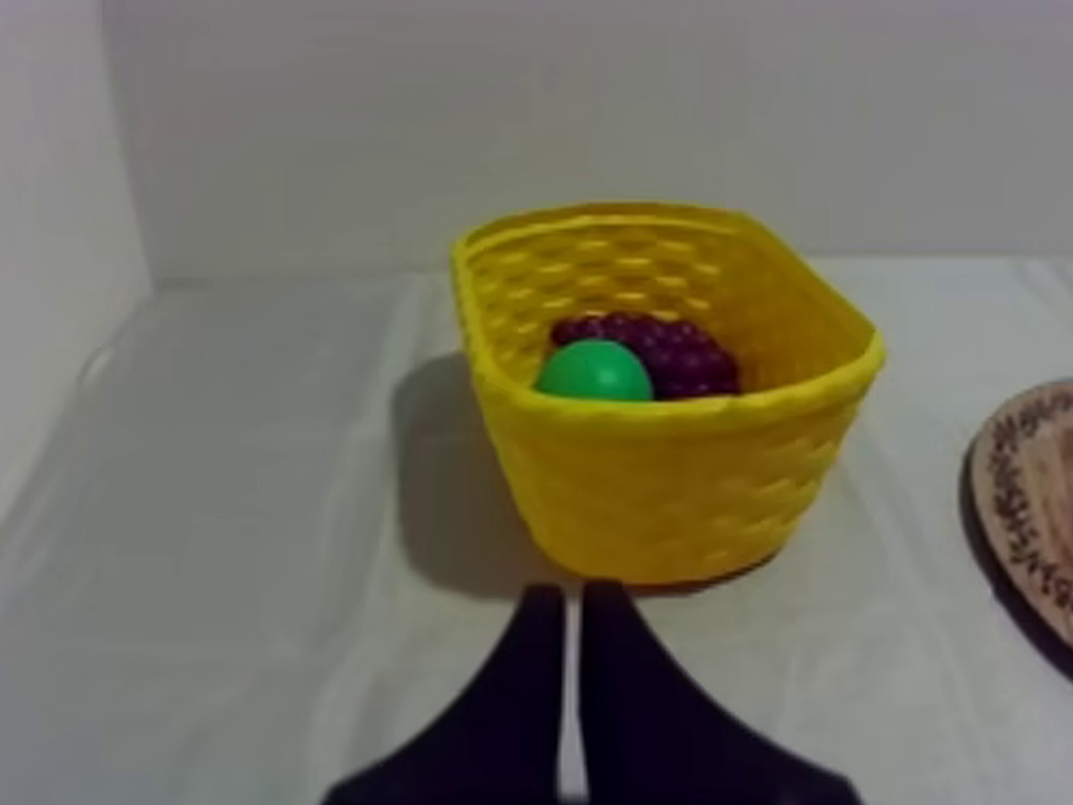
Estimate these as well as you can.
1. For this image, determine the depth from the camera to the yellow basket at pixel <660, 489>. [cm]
35.7
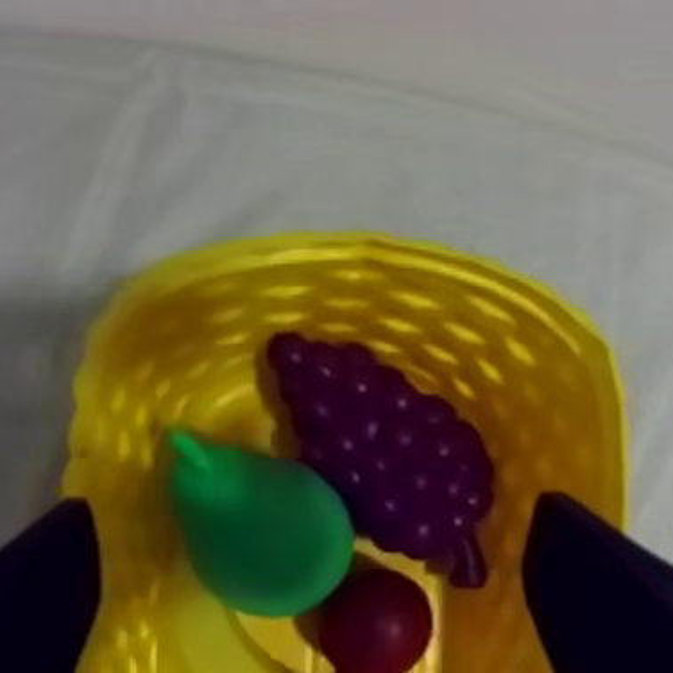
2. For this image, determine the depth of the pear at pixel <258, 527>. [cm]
26.3
